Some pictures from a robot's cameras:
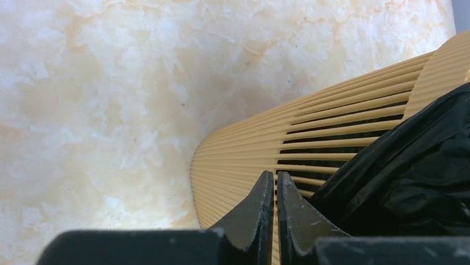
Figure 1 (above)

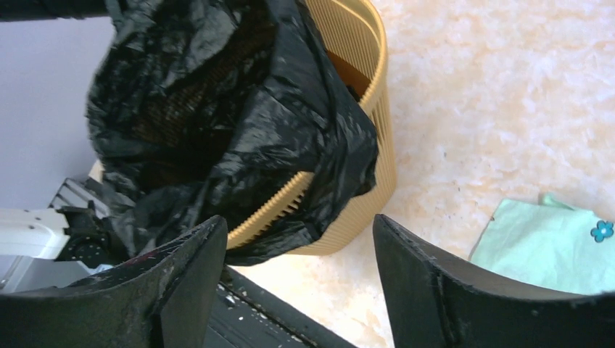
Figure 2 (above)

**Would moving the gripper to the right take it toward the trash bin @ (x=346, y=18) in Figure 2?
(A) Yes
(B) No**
(A)

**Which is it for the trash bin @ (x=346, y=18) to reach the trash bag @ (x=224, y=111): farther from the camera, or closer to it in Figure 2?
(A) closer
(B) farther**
(B)

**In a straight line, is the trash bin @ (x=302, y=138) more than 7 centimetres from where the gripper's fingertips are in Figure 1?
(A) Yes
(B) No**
(B)

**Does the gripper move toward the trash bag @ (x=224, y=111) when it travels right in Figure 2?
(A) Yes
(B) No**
(B)

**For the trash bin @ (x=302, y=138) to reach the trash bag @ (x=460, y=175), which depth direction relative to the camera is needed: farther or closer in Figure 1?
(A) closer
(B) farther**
(A)

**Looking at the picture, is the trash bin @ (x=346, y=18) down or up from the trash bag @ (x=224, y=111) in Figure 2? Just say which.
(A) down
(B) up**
(B)

